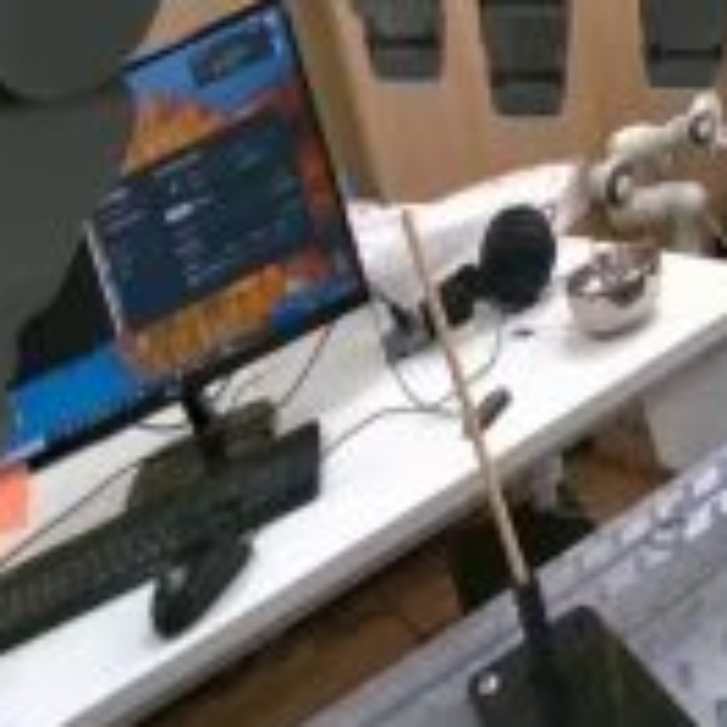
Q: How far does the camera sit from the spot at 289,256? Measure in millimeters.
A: 1018 millimeters
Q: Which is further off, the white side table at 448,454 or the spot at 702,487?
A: The white side table at 448,454
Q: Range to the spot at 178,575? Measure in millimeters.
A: 716 millimeters
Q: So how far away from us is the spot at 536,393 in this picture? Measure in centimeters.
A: 79.3 centimeters
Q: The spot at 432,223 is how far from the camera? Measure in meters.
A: 1.113 meters
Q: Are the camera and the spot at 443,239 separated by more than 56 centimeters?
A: Yep
